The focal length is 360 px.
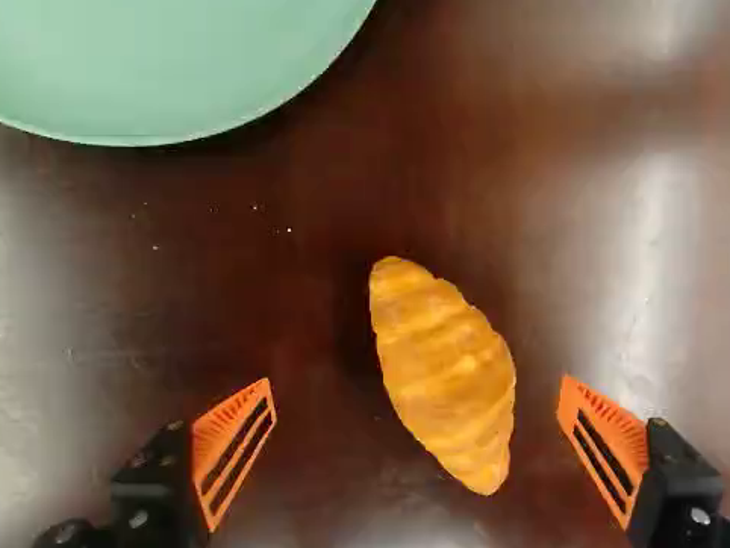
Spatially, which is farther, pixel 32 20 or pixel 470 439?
pixel 32 20

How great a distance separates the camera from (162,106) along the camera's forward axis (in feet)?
0.623

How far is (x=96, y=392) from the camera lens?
0.209 metres

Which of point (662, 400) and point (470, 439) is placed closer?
point (470, 439)

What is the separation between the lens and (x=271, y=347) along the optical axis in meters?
0.208

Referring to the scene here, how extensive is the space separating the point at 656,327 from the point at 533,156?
0.135 metres

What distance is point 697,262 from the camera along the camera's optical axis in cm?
20.3

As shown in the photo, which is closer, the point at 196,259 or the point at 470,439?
the point at 470,439

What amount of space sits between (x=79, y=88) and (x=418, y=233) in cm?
17.2

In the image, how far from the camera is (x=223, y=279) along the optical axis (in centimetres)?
20.5

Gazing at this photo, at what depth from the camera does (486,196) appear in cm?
20.2

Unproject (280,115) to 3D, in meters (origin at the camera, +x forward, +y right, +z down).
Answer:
(0.200, -0.041, -0.079)

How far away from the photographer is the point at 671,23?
195 mm

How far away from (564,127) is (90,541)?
0.267m

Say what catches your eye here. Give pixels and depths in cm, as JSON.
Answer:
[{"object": "green plate", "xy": [158, 26], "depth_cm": 19.2}]

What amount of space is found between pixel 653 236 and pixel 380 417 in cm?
20.0

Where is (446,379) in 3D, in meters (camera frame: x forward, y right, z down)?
(0.164, 0.038, 0.050)

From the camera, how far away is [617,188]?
201mm
